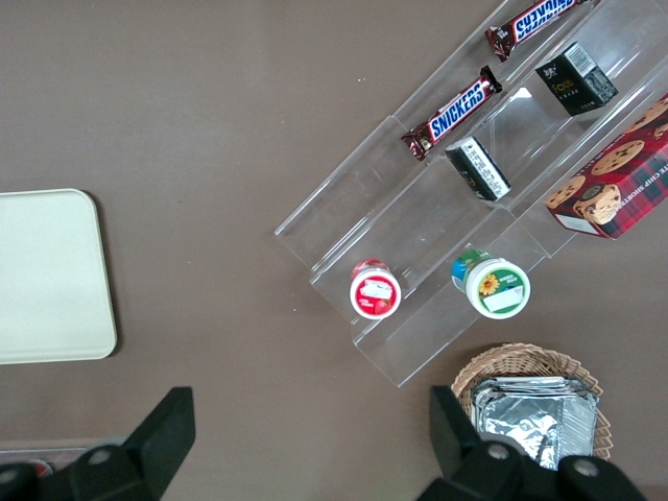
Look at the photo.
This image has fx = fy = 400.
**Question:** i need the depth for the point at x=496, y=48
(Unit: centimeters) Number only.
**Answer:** 51.3

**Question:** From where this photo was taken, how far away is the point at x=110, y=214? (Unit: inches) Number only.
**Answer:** 23.7

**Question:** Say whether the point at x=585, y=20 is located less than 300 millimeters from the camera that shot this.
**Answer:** no

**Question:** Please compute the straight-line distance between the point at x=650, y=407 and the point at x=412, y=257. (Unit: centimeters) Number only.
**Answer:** 44.8

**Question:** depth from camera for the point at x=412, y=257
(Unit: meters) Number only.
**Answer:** 0.598

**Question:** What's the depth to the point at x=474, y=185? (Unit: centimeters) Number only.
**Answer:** 45.5

